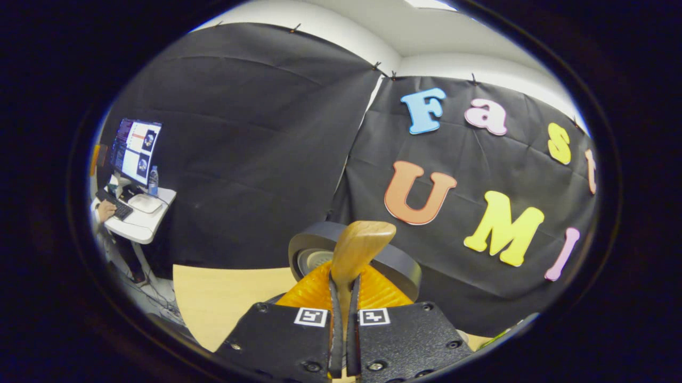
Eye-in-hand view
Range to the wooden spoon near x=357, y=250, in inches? 3.9 inches from the camera.
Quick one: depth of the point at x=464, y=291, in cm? Maybe 49.4 centimeters.
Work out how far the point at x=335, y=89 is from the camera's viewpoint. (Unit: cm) Close to 87.4 centimeters.
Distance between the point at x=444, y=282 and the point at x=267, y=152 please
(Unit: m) 1.163 meters
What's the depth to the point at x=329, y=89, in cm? 87.1 centimeters, roughly.
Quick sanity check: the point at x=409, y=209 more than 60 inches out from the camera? no
